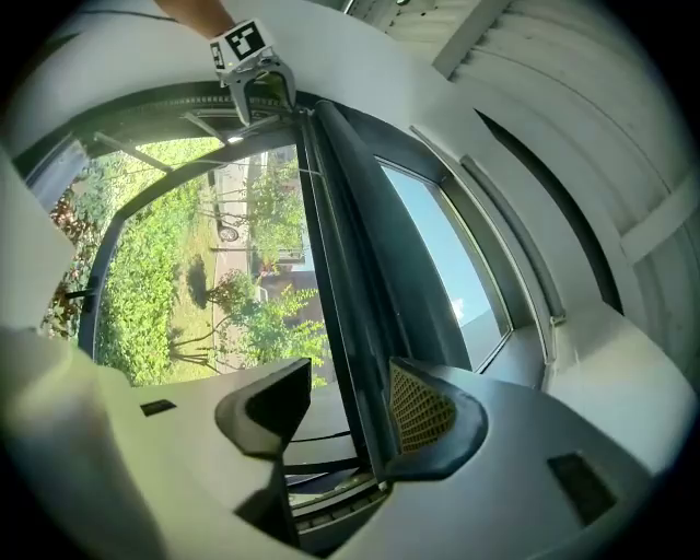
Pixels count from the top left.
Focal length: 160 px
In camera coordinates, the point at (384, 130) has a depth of 44.6 cm.
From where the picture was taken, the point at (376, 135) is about 45.9 cm away.
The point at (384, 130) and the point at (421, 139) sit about 12.9 cm from each other.
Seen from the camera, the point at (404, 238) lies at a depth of 14.8 cm.
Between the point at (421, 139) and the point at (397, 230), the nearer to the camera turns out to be the point at (397, 230).
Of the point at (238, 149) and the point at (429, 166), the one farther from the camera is the point at (429, 166).
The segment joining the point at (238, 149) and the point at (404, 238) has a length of 53.3 cm.
